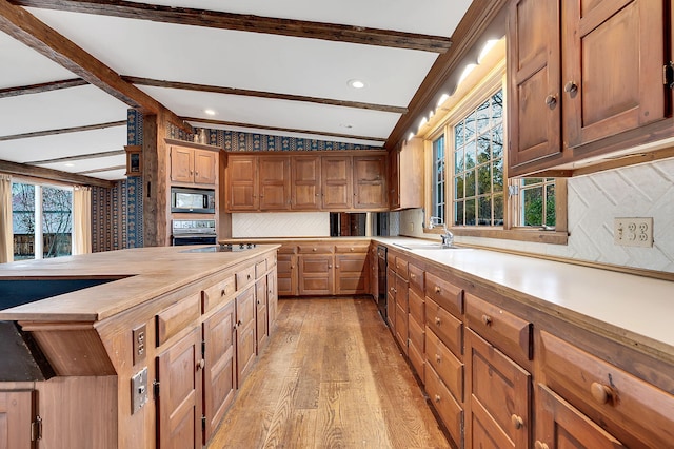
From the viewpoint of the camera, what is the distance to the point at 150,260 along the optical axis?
1.74 m

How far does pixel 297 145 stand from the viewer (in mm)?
5043

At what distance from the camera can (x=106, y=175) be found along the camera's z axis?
7785mm

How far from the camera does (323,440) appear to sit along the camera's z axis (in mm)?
1589

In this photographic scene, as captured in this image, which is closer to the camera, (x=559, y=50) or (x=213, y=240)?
(x=559, y=50)

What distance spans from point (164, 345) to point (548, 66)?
5.73 ft

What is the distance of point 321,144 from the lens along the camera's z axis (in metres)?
5.02

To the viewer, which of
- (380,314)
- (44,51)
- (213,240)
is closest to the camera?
(44,51)

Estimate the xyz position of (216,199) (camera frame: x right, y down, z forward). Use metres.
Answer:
(-1.79, -0.37, 4.52)

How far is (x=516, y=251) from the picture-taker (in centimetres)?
198

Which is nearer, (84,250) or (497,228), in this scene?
(497,228)

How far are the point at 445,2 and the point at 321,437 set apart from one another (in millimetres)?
2548

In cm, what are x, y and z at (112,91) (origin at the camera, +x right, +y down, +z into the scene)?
(-246, -146, 333)

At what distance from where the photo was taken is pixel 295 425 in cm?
171

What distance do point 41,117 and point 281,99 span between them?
131 inches

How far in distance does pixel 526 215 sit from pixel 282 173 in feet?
12.0

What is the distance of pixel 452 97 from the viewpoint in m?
2.83

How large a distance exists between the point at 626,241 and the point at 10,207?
28.4ft

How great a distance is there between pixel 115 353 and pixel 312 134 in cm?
435

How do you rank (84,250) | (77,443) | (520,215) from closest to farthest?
1. (77,443)
2. (520,215)
3. (84,250)

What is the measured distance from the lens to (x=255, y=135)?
5.05m

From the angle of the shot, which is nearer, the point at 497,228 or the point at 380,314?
the point at 497,228

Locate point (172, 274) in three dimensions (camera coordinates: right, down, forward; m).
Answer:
(-0.68, 0.21, 1.26)
